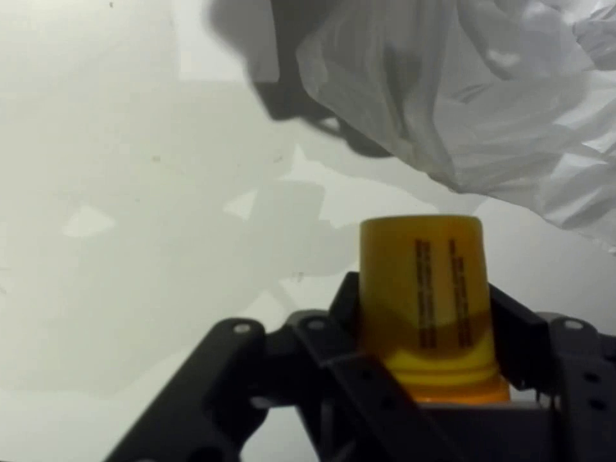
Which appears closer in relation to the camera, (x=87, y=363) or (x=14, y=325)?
(x=14, y=325)

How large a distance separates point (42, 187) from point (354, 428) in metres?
0.21

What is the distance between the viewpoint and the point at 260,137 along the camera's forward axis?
9.70 inches

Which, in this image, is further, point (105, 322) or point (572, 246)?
point (572, 246)

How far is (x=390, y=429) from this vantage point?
7.9 centimetres

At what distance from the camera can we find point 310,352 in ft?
0.36

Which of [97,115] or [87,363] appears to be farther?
[87,363]

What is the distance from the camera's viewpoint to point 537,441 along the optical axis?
0.276 feet

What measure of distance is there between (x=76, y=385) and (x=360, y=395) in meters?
0.33

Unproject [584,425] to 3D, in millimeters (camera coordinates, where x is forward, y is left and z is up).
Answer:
(78, -47, -33)

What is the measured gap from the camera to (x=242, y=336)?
117 millimetres

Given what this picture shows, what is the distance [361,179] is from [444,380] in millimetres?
180

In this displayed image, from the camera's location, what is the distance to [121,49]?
0.668ft

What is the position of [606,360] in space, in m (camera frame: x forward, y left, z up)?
(0.108, -0.070, -0.031)

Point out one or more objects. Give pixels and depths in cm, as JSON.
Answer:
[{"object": "yellow tub", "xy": [428, 279], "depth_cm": 12.2}]

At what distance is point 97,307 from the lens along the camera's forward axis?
0.999 ft

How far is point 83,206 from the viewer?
251 millimetres

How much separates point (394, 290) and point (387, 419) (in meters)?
0.04
